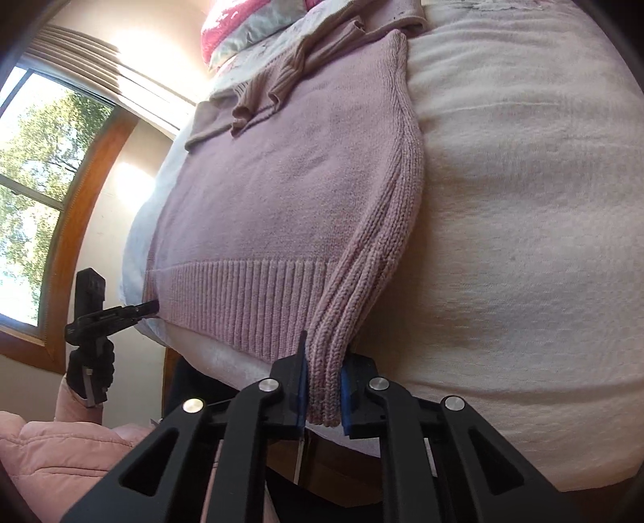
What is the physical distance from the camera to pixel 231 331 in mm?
189

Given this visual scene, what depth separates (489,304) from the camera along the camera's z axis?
0.303 ft

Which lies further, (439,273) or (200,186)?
(200,186)

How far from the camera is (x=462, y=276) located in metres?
0.103

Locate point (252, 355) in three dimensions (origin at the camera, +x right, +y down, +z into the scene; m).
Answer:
(-0.053, 0.062, 0.174)

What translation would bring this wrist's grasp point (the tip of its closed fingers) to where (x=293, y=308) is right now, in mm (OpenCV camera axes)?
(-19, -14, 26)

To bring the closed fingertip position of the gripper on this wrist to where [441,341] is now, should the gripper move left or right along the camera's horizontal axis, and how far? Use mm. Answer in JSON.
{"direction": "right", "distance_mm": 55}

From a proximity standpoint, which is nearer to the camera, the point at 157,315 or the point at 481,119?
the point at 481,119

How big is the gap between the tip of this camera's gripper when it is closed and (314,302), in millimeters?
26

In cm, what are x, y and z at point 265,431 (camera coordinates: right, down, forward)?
(-1.7, 4.8, 6.2)

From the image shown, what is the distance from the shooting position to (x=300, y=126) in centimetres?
21.4

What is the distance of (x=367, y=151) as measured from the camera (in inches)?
5.94

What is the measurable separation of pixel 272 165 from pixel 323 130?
5.9cm

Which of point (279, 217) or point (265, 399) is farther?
point (279, 217)

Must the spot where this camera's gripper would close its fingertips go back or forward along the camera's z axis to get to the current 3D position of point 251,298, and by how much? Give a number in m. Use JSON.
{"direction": "forward", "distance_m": 0.054}

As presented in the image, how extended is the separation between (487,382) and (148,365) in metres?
1.495

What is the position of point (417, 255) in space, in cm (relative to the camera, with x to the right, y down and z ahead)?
(4.9, -0.9, 11.9)

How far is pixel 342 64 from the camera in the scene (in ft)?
0.686

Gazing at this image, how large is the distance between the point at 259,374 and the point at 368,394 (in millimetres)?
116

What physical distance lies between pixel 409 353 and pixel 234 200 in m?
0.213

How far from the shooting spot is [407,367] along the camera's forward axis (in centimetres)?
10.8

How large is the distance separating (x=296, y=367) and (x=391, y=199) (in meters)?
0.088

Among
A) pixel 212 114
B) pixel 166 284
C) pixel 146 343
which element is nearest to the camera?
pixel 166 284

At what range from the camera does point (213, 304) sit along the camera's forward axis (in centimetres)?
21.3

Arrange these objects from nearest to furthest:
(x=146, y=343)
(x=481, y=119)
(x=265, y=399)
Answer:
(x=265, y=399), (x=481, y=119), (x=146, y=343)

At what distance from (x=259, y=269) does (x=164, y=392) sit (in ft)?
4.725

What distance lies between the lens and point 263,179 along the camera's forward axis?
21.6cm
